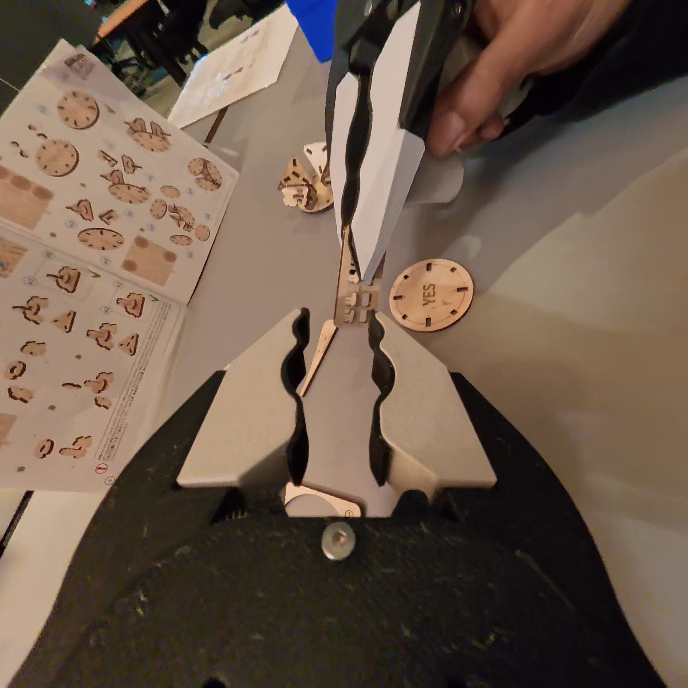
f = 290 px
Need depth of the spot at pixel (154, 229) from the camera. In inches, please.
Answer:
Maybe 11.4 inches.
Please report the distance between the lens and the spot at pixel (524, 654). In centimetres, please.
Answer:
Roughly 3.9 centimetres from the viewpoint.
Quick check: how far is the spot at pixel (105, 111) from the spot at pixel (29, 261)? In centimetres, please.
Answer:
Roughly 16.2 centimetres.
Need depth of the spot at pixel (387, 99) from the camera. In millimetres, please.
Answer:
About 118 millimetres from the camera.
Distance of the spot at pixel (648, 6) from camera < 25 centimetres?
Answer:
Yes.
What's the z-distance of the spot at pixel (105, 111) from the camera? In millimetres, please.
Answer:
The spot at pixel (105, 111) sits about 271 millimetres away.
